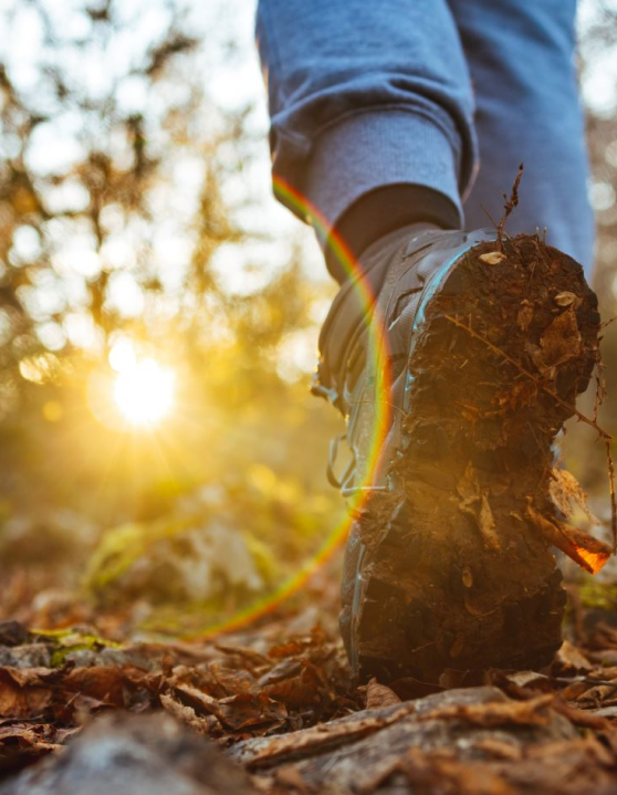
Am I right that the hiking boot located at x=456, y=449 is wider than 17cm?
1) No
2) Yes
1
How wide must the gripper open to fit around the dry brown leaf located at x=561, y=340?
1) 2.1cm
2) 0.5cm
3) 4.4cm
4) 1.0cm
1
